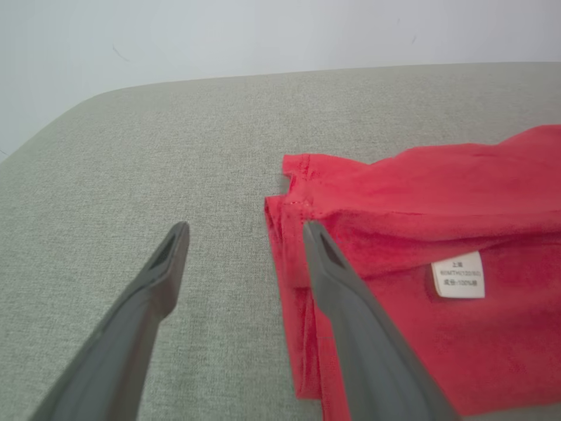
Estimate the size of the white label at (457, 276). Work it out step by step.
Real span: about 2.2 cm
Edge pixels: (455, 257), (461, 299)
Span in the image = sqrt((461 - 455)^2 + (299 - 257)^2) = 42 px
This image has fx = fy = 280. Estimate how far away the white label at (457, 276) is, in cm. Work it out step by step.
Depth = focal length * real span / span in the image = 280 * 2.2 / 42 = 14.7 cm
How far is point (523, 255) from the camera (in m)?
0.15
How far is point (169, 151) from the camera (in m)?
0.26
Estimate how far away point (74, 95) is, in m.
0.62
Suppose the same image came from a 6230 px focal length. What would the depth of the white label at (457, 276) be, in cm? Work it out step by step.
Depth = focal length * real span / span in the image = 6230 * 2.2 / 42 = 326.3 cm
